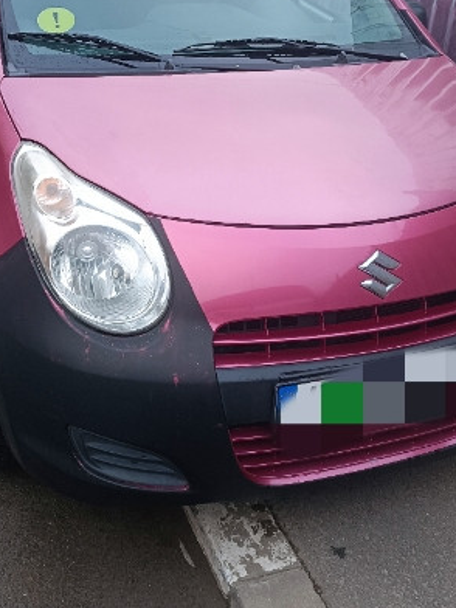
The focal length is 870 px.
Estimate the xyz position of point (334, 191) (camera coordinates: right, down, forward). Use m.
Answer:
(0.26, -0.28, 2.17)

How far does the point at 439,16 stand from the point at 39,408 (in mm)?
2969

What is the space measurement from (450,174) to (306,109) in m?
0.46

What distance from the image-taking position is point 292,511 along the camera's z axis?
8.81 ft

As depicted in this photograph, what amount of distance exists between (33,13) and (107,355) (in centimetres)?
134

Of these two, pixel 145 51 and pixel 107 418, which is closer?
pixel 107 418

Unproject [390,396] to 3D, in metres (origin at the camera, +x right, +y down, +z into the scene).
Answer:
(0.39, 0.22, 2.18)

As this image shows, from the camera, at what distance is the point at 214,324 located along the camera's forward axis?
2.01 m

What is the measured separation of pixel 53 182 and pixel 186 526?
112 cm

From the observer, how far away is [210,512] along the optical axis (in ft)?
8.70

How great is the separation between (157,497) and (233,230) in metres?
0.67

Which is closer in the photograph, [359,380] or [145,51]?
[359,380]

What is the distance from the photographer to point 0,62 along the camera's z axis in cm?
253

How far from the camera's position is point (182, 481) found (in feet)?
7.05

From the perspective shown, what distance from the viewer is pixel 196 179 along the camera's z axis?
213 cm

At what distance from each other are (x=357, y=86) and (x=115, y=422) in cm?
133

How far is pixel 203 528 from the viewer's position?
2.59 meters

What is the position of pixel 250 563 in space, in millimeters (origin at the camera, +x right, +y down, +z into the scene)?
(58, 697, 2471)

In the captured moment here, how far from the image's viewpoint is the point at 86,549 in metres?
2.53

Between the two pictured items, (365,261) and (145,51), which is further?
(145,51)

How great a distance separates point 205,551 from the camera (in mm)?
2547
